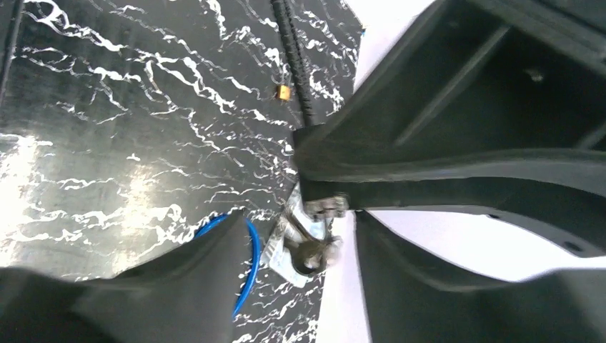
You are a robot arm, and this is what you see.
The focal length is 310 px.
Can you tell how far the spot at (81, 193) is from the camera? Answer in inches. 13.9 in
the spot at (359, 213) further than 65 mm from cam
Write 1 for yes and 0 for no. 1
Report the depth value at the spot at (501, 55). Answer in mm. 99 mm
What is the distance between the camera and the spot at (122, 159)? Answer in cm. 38.5 cm
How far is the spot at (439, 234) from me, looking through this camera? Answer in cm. 73.0 cm
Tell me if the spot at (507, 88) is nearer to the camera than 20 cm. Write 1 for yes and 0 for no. 1
